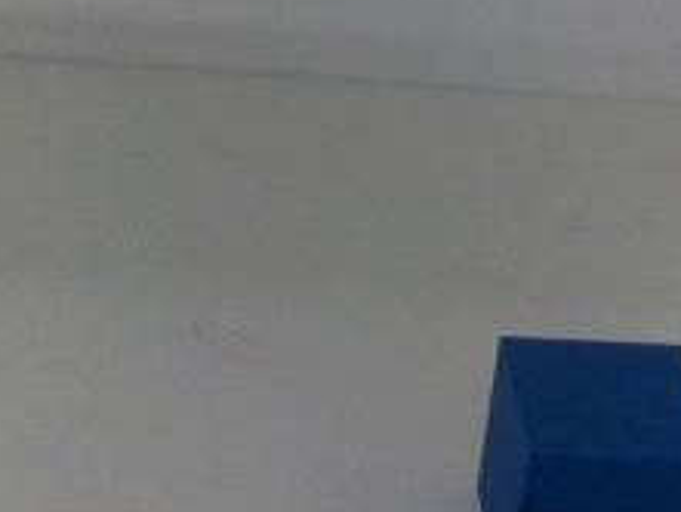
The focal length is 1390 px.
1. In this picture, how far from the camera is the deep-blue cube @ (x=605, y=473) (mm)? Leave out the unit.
321
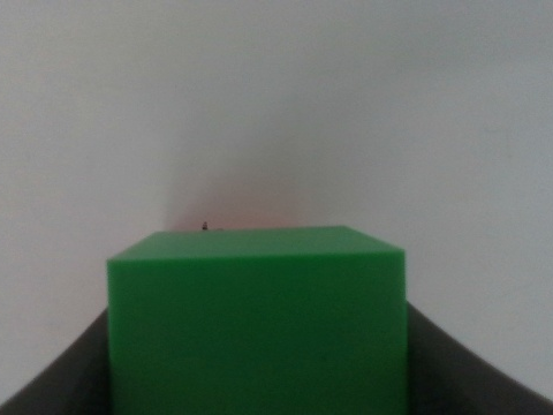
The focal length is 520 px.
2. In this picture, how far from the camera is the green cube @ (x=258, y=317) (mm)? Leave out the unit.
87
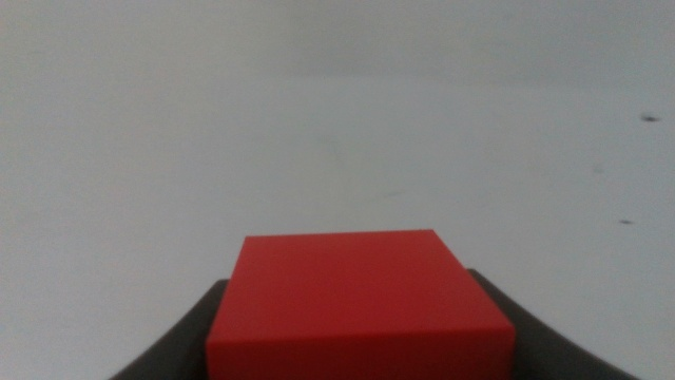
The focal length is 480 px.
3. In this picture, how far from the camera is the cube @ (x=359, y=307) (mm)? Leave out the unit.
83
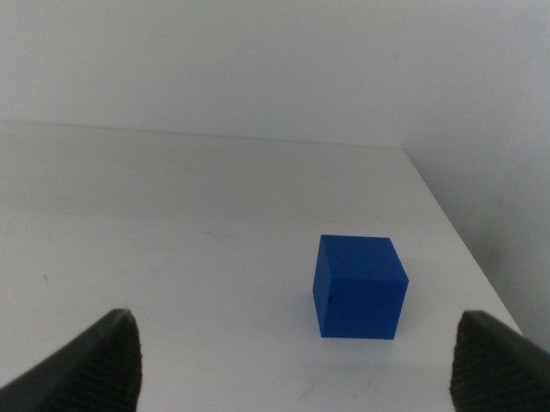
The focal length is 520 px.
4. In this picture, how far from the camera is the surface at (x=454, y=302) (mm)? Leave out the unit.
393
